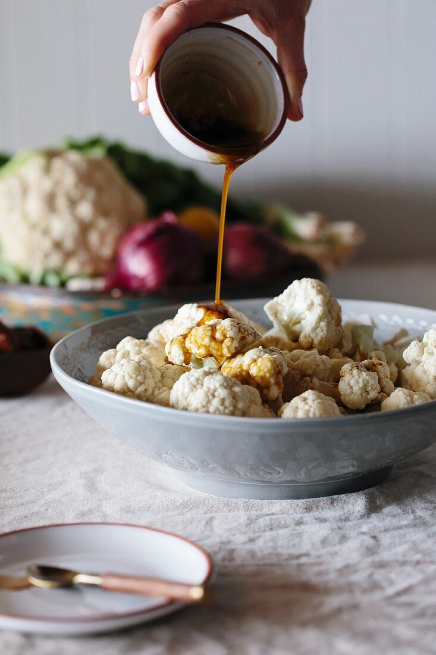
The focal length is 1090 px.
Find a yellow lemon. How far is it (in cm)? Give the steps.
Pixel: (201, 221)
Edge pixels: (182, 211), (217, 231)
Size in the image = √((217 − 182)² + (231 − 211)²) = 40 px
Actual size ≈ 4.3 cm
Distance = focal length × actual size ÷ size in the image = 1090 × 4.3 ÷ 40 = 117.2 cm
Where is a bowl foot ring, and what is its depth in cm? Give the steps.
Pixel: (283, 488)
Edge pixels: (187, 486), (387, 478)
Size in the image = √((387 − 187)² + (486 − 478)²) = 200 px
Actual size ≈ 12.0 cm
Distance = focal length × actual size ÷ size in the image = 1090 × 12.0 ÷ 200 = 65.4 cm
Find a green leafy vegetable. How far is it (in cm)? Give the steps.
Pixel: (164, 180)
Edge pixels: (66, 139), (262, 221)
Size in the image = √((262 − 66)² + (221 − 139)²) = 212 px
Actual size ≈ 24.8 cm
Distance = focal length × actual size ÷ size in the image = 1090 × 24.8 ÷ 212 = 127.5 cm
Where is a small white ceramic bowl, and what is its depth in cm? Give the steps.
Pixel: (229, 72)
Edge pixels: (147, 90), (284, 79)
Size in the image = √((284 − 147)² + (90 − 79)²) = 137 px
Actual size ≈ 9.0 cm
Distance = focal length × actual size ÷ size in the image = 1090 × 9.0 ÷ 137 = 71.6 cm
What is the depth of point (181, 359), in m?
0.66
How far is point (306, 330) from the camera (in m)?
0.69
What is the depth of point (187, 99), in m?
0.73
